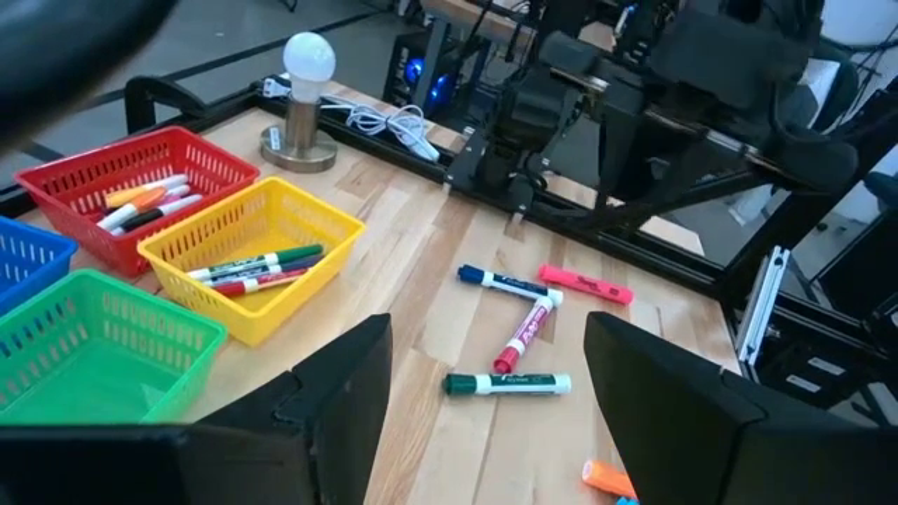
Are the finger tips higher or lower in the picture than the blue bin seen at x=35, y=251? In the picture, the finger tips appear lower than the blue bin seen at x=35, y=251.
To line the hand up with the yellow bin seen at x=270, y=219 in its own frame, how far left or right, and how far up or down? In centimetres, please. To center the yellow bin seen at x=270, y=219 on the tool axis, the gripper moves 19.6 cm to the left and 6.6 cm down.
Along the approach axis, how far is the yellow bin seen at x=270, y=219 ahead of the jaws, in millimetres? 349 mm more.
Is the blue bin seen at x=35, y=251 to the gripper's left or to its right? The blue bin seen at x=35, y=251? left.
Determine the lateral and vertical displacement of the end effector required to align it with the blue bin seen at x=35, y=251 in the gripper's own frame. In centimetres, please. To line the gripper up with the blue bin seen at x=35, y=251 in its own frame, it should move 30.9 cm to the left and 5.1 cm down.
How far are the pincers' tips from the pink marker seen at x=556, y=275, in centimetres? Around 44.9 cm, I'd say.
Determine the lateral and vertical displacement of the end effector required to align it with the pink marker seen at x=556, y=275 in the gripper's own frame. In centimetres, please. Go 11.3 cm to the right and 15.1 cm down.
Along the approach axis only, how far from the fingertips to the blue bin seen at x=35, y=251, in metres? Close to 0.206 m.
